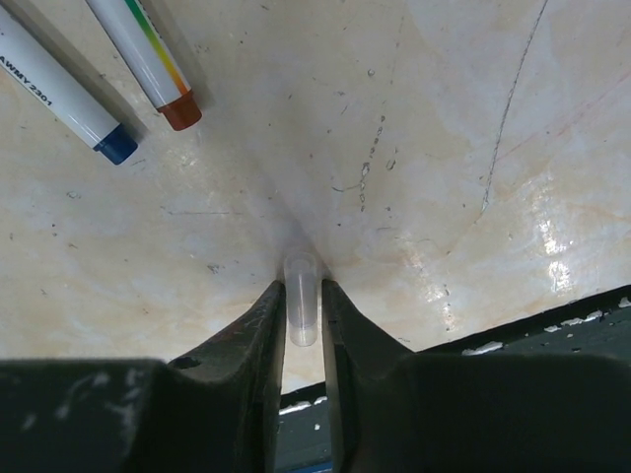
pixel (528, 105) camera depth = 10.8 cm
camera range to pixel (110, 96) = 10.6 cm
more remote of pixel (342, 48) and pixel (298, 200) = pixel (298, 200)
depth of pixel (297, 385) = 19.0 cm
